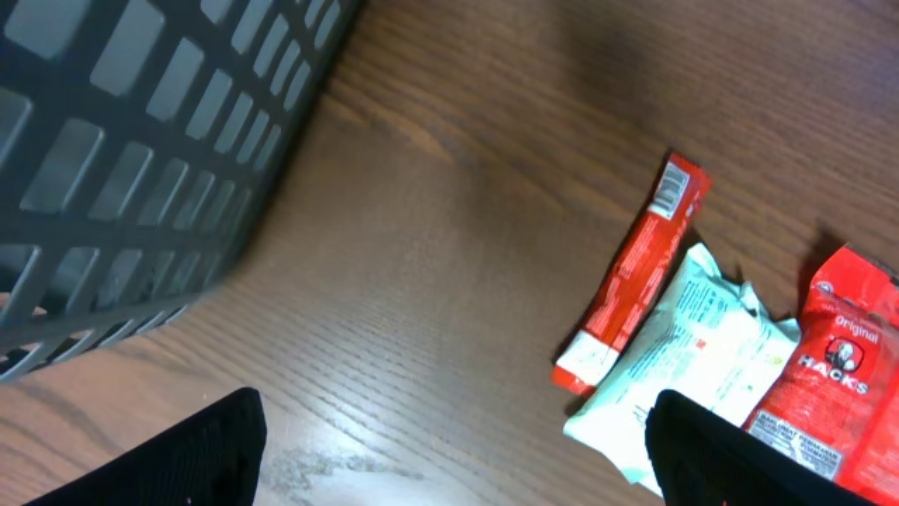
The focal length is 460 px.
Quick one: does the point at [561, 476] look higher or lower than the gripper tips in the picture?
lower

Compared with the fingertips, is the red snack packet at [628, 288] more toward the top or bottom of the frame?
top

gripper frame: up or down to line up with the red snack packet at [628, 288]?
down

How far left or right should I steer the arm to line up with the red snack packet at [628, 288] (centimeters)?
10.4 right

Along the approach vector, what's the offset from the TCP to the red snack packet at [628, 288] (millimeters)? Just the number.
161

